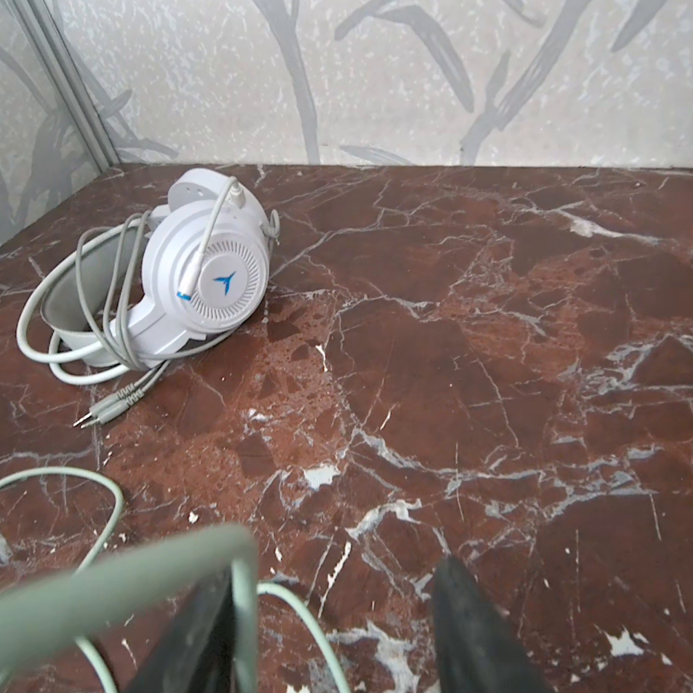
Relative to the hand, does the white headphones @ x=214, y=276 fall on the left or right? left
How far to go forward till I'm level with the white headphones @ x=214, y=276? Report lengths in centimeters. about 25.1 centimeters
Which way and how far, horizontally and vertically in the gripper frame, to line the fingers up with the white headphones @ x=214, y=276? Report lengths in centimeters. left 7.9 centimeters and down 4.2 centimeters
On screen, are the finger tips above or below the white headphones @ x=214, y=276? below
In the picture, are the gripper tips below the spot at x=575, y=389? yes
